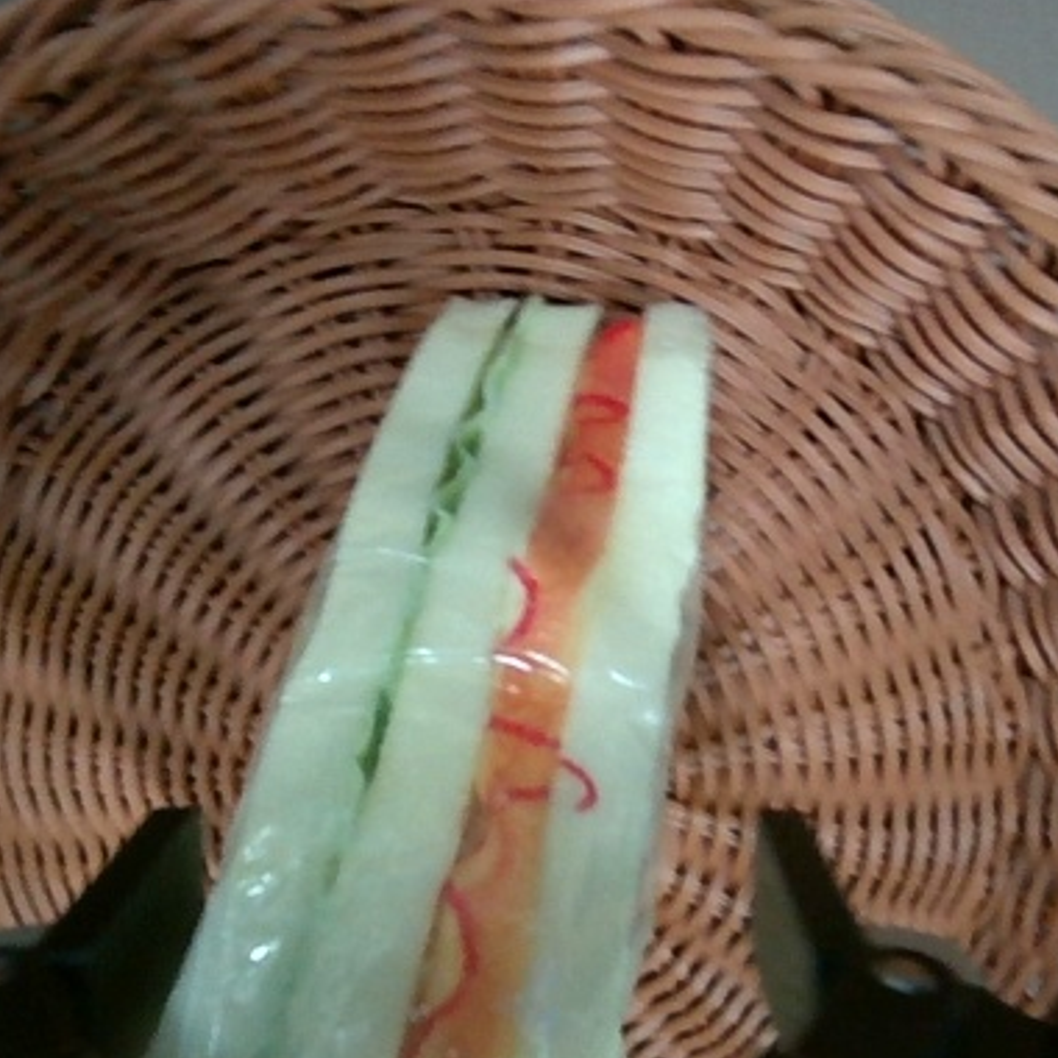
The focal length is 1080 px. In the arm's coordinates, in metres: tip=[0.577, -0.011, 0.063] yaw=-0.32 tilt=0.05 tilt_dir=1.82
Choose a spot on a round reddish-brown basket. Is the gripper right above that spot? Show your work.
Round reddish-brown basket: pixel (37, 368)
Going straight down, the gripper lands at: (487, 839)
Error right in the picture ~ -0.089 m
Error up in the picture ~ 0.072 m
Picture right, in the arm's axes = (cos(yaw), sin(yaw)) = (cos(-0.32), sin(-0.32)) = (0.949, -0.315)
Picture up, in the arm's axes = (-sin(yaw), cos(yaw)) = (0.315, 0.949)
Move = error right * picture right + error up * picture up = -0.089 * (0.949, -0.315) + 0.072 * (0.315, 0.949) = (-0.062, 0.096) m
Target = tip + move = (0.577, -0.011) + (-0.062, 0.096) = (0.515, 0.085) m
Distance to move = sqrt((-0.062)**2 + 0.096**2) = 0.114 m
Lined up (within 0.02 m)? 0.114 >= 0.02, so no
